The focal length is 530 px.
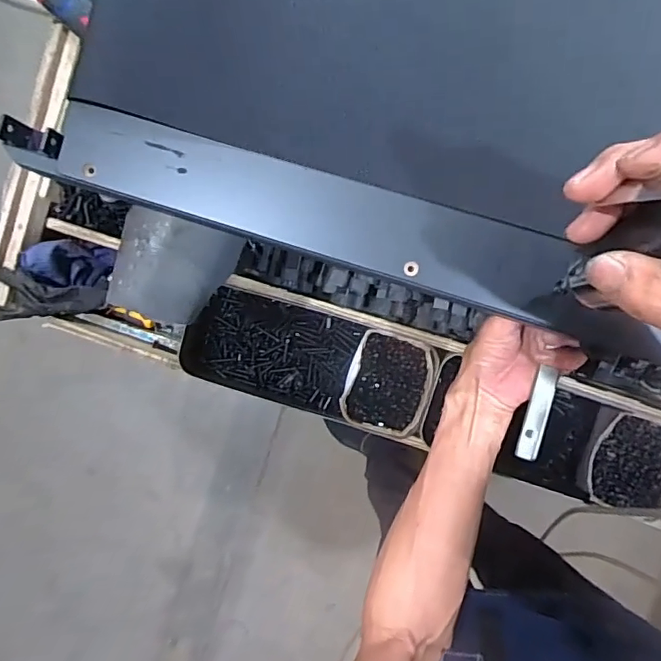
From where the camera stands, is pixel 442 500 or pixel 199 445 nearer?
pixel 442 500

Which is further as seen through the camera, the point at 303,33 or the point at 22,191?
the point at 22,191

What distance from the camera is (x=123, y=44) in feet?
1.335

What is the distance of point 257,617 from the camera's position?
4.304 ft

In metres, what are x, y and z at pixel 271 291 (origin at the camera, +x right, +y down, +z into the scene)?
(-0.075, -0.049, 0.663)

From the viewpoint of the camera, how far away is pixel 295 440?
51.59 inches

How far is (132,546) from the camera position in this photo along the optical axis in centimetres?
125.7

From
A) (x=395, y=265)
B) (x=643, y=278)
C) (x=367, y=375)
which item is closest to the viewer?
(x=643, y=278)

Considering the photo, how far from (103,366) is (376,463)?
613 millimetres

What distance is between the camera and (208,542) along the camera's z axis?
1289mm

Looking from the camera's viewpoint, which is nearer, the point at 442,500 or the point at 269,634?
the point at 442,500

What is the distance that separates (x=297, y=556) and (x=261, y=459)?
0.275m

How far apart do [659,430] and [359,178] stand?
513mm

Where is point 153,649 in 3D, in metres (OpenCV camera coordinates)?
(-0.421, 0.758, 1.252)

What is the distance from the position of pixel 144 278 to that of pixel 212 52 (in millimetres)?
191

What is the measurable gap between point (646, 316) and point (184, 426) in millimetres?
1112

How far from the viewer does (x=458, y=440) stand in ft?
1.577

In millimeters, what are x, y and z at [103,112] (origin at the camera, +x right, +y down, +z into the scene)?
(-171, -165, 398)

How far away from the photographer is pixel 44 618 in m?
1.194

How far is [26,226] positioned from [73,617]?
97.5 cm

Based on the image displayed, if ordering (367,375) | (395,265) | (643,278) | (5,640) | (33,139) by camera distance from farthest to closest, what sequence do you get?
(5,640), (367,375), (33,139), (395,265), (643,278)

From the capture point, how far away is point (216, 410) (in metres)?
1.221

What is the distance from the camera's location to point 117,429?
3.760ft
